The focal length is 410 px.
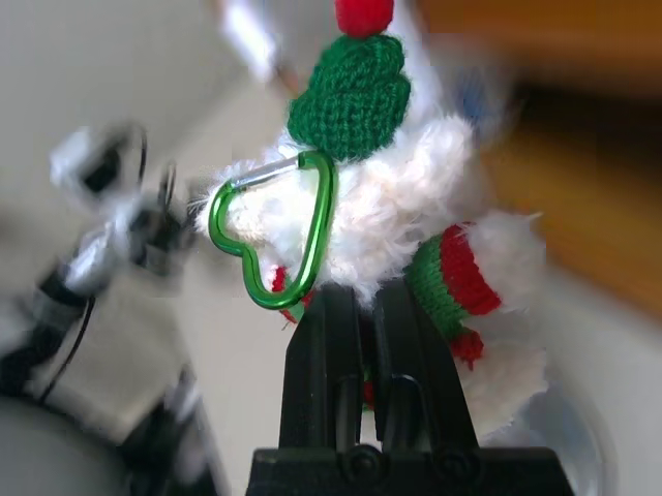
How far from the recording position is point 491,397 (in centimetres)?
11.0

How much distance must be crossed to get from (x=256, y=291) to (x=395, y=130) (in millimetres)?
51

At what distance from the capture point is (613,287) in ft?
0.82

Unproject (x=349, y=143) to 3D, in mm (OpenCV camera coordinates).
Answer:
(6, -25, 94)

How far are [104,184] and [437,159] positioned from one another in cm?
39.7

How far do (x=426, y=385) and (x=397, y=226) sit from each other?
1.52 inches

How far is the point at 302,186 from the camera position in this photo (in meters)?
0.10

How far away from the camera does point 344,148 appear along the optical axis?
0.10m

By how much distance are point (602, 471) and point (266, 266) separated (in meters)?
0.23

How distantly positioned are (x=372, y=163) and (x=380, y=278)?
1.07 inches

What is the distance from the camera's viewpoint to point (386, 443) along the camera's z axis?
7.4 centimetres

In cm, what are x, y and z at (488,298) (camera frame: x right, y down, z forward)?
(3.9, 1.1, 9.5)

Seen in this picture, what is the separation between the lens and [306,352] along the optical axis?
75 millimetres

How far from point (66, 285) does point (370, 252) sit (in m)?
0.45

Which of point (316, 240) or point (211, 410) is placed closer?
point (316, 240)

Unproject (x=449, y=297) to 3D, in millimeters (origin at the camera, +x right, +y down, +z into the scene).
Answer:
(30, 11, 97)

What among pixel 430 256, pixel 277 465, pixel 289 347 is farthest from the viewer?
pixel 430 256

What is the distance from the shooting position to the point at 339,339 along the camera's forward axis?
77mm

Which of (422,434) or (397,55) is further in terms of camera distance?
(397,55)

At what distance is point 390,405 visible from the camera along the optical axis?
2.85 inches

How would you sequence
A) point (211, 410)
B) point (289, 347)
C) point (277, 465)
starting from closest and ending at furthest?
point (277, 465), point (289, 347), point (211, 410)

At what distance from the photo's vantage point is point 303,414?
0.214 ft

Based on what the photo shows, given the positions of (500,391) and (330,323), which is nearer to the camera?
(330,323)
